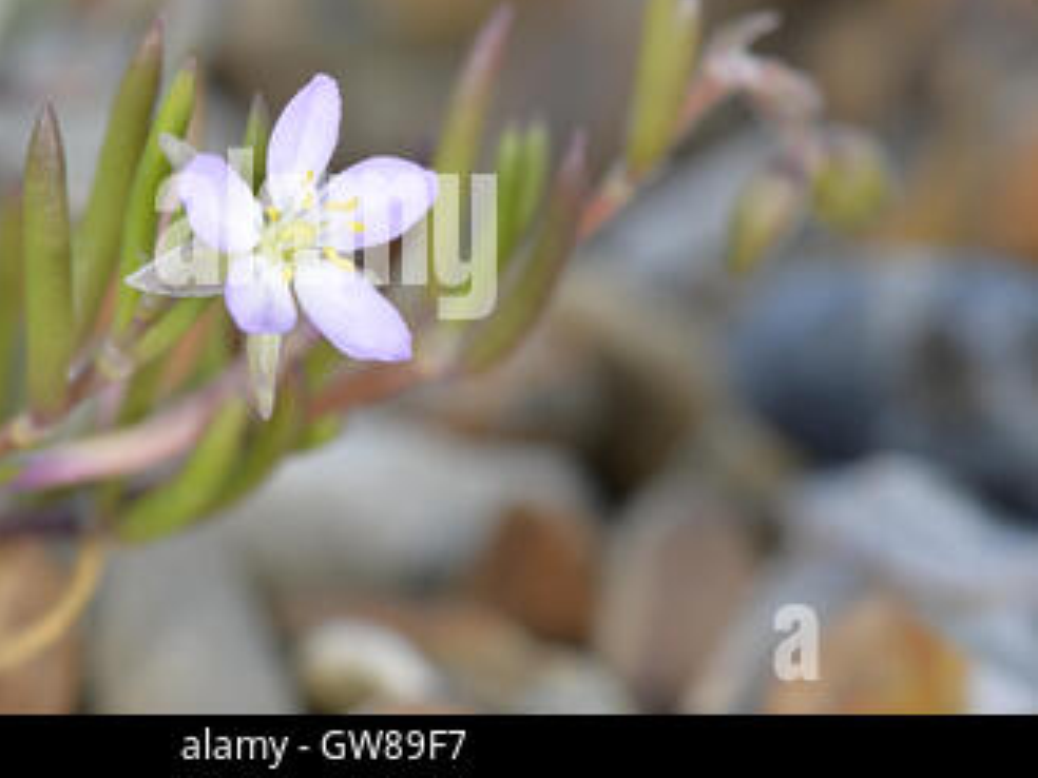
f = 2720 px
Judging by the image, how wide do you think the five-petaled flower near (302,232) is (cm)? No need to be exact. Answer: 1 centimeter.
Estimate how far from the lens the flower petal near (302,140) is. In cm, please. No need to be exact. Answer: 11 centimeters.
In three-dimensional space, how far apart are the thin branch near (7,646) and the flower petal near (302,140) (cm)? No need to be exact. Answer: 4 centimeters.
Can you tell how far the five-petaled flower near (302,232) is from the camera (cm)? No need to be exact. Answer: 11 centimeters.
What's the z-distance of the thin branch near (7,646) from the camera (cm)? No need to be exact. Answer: 13 centimeters.
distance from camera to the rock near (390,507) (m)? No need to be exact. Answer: 0.17 meters.
